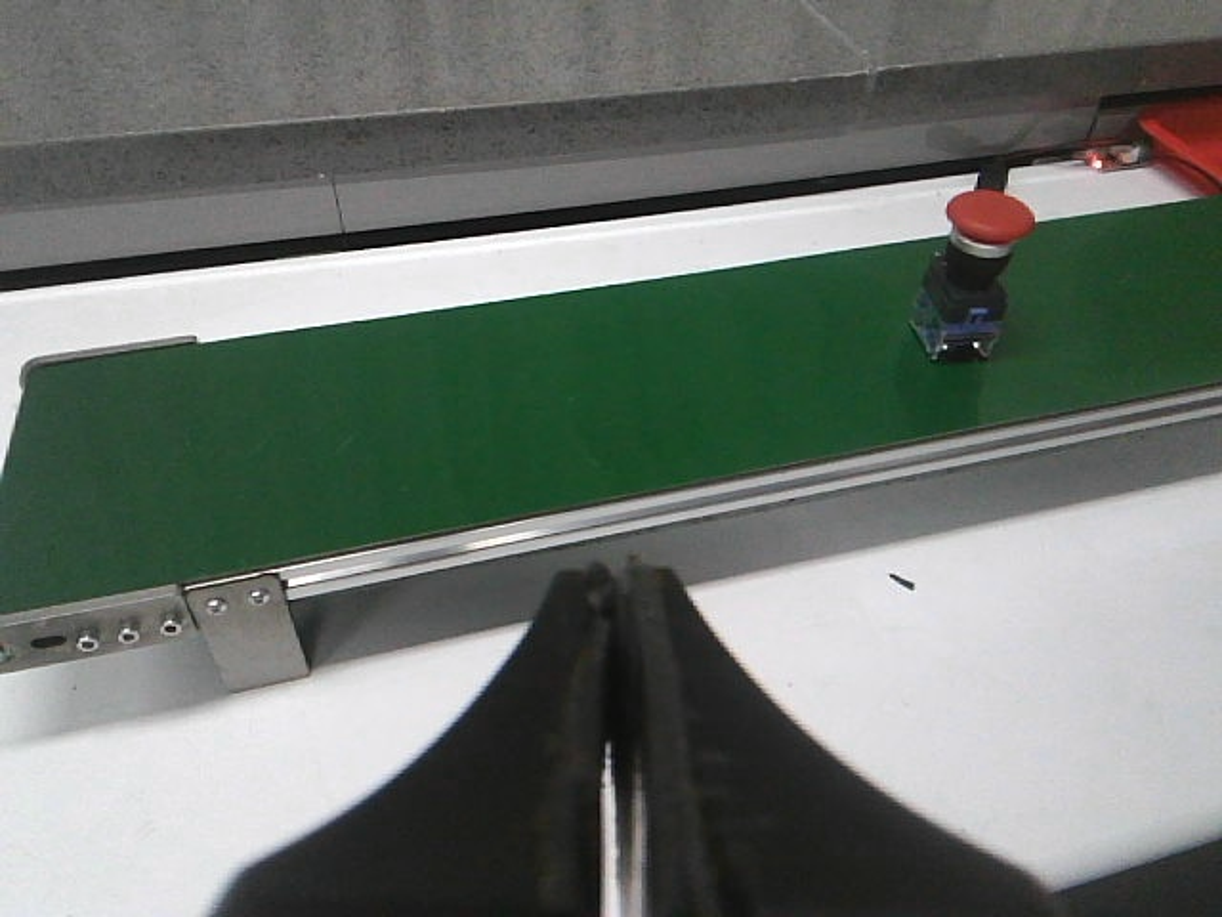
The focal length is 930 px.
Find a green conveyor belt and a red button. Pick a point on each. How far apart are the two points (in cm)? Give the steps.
Green conveyor belt: pixel (231, 457), depth ≈ 40.0 cm
Red button: pixel (990, 218), depth ≈ 41.6 cm
Offset across the image ≈ 34.5 cm
Depth offset = 41.6 − 40.0 = 1.6 cm
Total distance = √(offset across the image² + depth offset²) = √(34.5² + 1.6²) = 34.5 cm
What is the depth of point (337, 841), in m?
0.06
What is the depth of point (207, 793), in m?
0.36
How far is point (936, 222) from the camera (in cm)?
68.4
